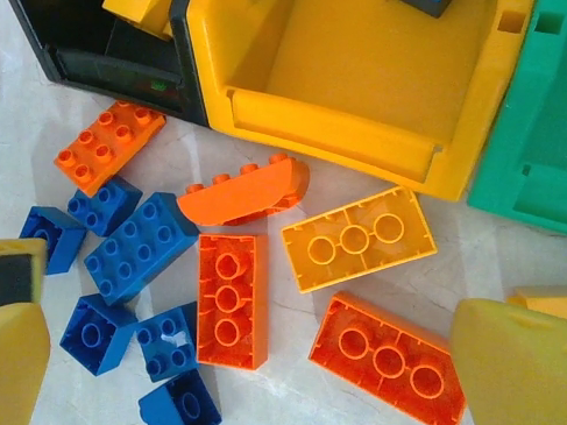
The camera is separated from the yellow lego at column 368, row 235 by eight inches.
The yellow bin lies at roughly ten inches from the camera.
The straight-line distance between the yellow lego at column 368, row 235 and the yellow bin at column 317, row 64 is four inches.
